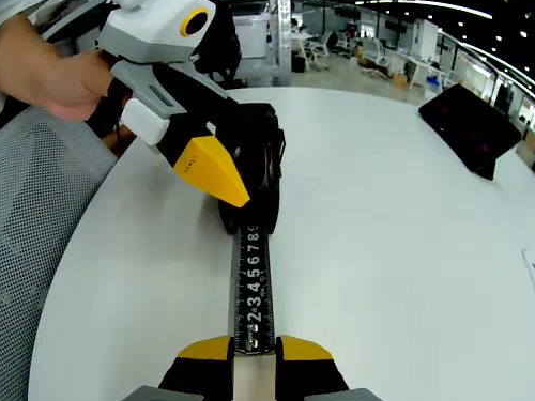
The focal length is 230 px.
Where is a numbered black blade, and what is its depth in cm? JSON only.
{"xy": [254, 312], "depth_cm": 12.0}
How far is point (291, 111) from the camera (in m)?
0.340
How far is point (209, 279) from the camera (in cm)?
16.0
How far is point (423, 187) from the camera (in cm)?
21.3
